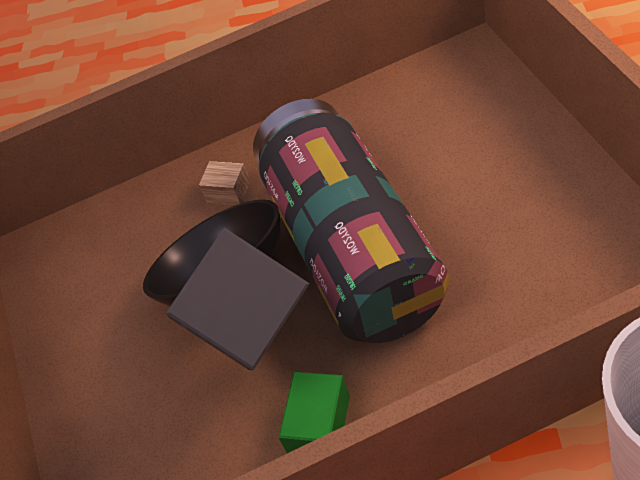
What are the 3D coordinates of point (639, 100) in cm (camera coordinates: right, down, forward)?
(17.3, -7.6, 48.2)

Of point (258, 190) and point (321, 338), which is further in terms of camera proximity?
point (258, 190)

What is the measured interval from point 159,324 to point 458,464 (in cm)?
19.9

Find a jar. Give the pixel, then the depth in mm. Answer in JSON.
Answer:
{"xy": [348, 223], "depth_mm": 469}

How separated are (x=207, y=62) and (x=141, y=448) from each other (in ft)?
0.807

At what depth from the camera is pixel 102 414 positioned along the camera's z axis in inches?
19.84

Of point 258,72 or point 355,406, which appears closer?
point 355,406

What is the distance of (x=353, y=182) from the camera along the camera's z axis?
48.7cm

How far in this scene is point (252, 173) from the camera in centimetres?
59.6

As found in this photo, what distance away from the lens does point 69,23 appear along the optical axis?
2.465 feet

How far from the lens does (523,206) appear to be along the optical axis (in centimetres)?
53.4

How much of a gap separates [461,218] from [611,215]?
0.284ft

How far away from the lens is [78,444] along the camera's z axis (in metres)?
0.495

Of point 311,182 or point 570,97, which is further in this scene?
point 570,97

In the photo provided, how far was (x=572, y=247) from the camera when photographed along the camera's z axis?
1.670 ft

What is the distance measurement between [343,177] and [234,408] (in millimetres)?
141

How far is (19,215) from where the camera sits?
1.973 feet

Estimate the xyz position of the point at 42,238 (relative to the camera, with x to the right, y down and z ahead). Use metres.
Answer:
(-0.187, -0.001, 0.598)
